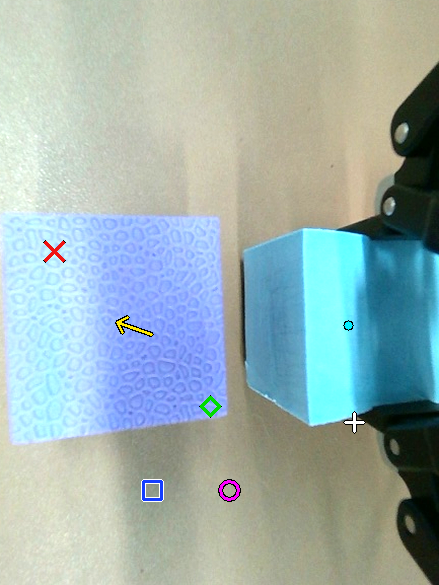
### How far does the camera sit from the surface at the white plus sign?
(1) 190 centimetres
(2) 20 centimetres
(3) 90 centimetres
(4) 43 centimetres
2

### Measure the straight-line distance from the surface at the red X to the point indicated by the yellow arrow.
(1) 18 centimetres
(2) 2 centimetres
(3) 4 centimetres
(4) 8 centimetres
3

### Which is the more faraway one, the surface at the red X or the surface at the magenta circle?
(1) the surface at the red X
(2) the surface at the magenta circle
2

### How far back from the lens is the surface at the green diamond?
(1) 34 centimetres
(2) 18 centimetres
2

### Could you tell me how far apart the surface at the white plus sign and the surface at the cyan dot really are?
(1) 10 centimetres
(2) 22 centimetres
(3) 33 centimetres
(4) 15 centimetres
1

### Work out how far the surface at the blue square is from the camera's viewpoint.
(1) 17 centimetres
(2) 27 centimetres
1

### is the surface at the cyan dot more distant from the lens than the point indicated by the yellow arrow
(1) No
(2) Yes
1

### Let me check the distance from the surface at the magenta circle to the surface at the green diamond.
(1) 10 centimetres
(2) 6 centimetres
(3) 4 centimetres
3

